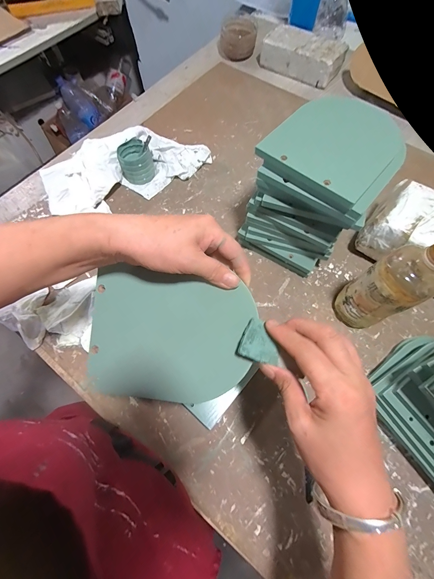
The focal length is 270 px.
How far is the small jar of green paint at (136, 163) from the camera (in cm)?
55.7
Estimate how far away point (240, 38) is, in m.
0.714
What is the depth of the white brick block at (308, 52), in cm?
70.5
